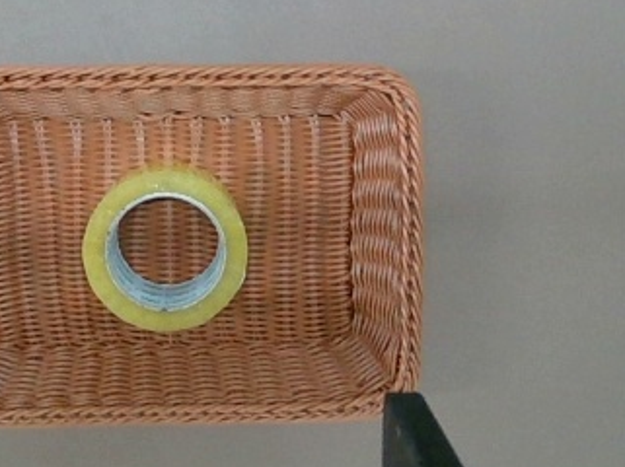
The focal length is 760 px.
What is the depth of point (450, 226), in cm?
57.3
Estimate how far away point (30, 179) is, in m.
0.556
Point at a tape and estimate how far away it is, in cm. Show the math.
Location: (154, 306)
Opposite edges: (108, 308), (225, 191)
Apparent size = √((225 − 108)² + (308 − 191)²) = 165 px
Actual size ≈ 11.4 cm
Depth = focal length × actual size / apparent size = 760 × 11.4 / 165 = 52.5 cm
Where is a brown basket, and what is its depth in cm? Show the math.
Location: (16, 150)
Opposite edges: (160, 66), (165, 420)
Apparent size = √((165 − 160)² + (420 − 66)²) = 354 px
Actual size ≈ 23.8 cm
Depth = focal length × actual size / apparent size = 760 × 23.8 / 354 = 51.1 cm
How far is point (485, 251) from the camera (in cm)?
57.6
